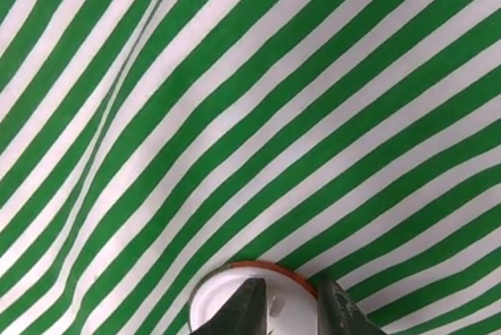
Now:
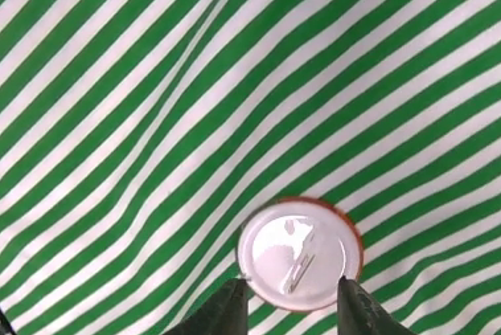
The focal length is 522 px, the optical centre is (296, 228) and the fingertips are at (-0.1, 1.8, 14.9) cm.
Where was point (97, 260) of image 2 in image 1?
[45, 334]
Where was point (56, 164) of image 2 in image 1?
out of view
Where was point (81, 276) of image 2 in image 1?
out of view
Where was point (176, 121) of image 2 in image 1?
[104, 187]
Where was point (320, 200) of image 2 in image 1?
[278, 265]
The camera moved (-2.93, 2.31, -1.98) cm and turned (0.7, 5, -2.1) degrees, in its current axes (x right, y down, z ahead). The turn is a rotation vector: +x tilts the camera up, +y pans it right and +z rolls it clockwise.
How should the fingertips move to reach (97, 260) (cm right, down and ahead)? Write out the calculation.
Same point in image 1: (45, 334)
Lens distortion: small
Corrected for the turn = (45, 334) rotated by (-0.7, -5, 2.1) degrees = (-19, 335)
Disparity in x = -19 − 97 = -116 px
Pixels from centre = -19 − 296 = -315 px
Depth = (focal length × move right − pixels from centre × move ahead) ÷ disparity = (522 × (-2.93) − (-315) × (-1.98)) ÷ (-116) = (-1529.46 − 623.7) ÷ (-116) = -2153.16 ÷ (-116) = 18.6 cm
Right of the camera = (x − centre x) × depth ÷ focal length = (97 − 296) × 18.6 ÷ 522 = -7.1 cm
Down from the camera = (y − centre y) × depth ÷ focal length = (260 − 228) × 18.6 ÷ 522 = 1.1 cm
From the fingertips = (right, down, depth) − fingertips = (-7.1, 1.1, 18.6) − (-0.1, 1.8, 14.9) = (-7.0, -0.7, 3.7) cm
If I closed now, would that point be between the fingertips? no
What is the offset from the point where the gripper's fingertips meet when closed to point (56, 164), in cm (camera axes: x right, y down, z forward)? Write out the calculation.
Same point in image 1: out of view, so can't triangulate
Estimated depth ≈ 17.5 cm
Right of the camera = (x − centre x) × depth ÷ focal length = (56 − 296) × 17.5 ÷ 522 = -8.0 cm
Down from the camera = (y − centre y) × depth ÷ focal length = (164 − 228) × 17.5 ÷ 522 = -2.1 cm
From the fingertips = (right, down, depth) − fingertips = (-8.0, -2.1, 17.5) − (-0.1, 1.8, 14.9) = (-7.9, -3.9, 2.6) cm
If I closed now, would that point be between the fingertips? no
